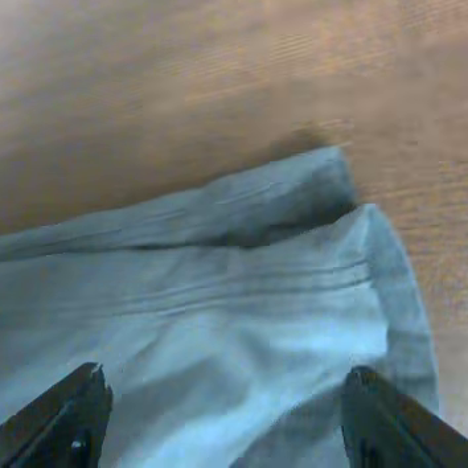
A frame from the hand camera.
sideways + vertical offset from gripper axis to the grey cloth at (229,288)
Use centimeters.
right: 0.2 cm, then down: 5.0 cm

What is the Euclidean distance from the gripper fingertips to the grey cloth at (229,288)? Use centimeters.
12.9 cm

